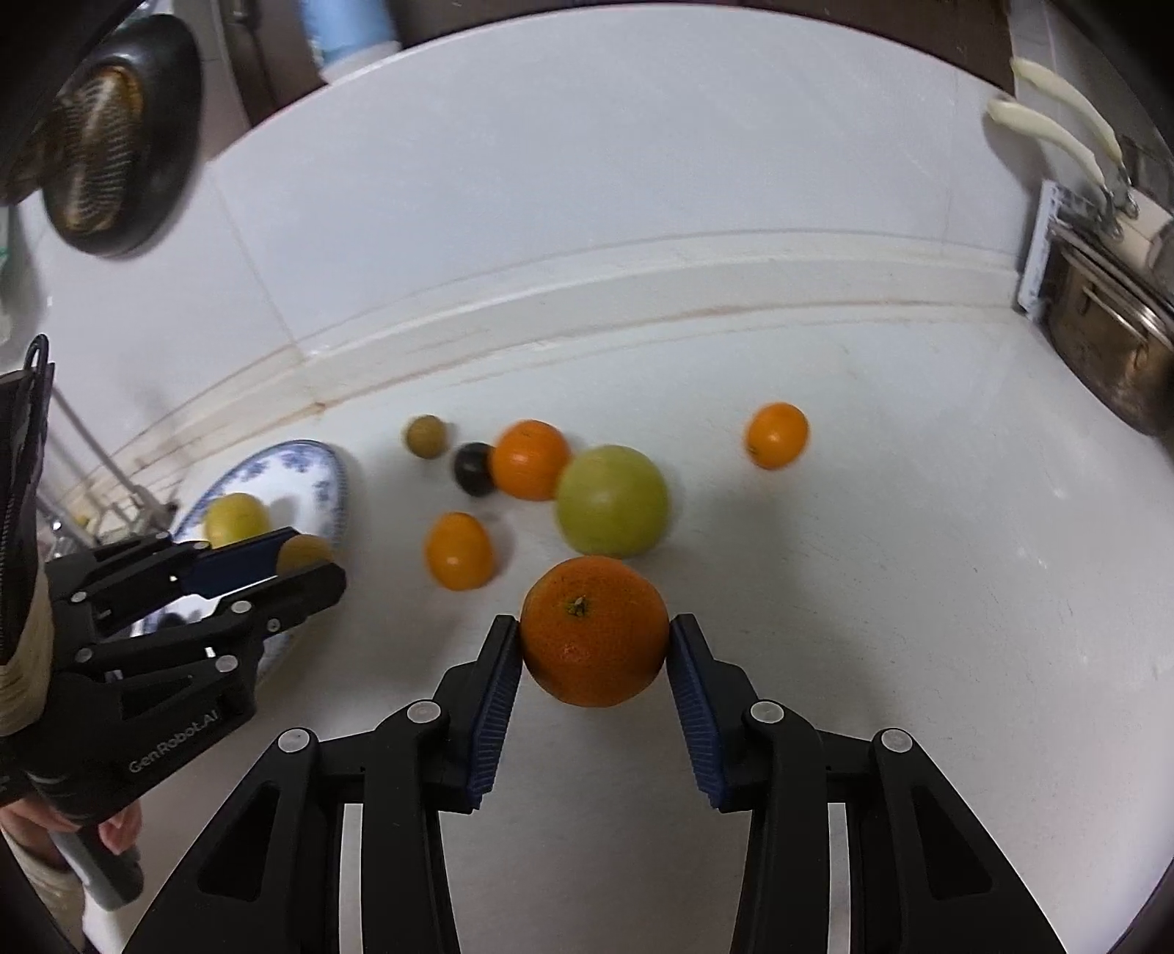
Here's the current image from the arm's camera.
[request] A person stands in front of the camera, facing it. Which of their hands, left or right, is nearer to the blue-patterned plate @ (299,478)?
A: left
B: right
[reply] B
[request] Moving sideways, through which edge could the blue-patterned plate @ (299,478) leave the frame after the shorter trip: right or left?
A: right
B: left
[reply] B
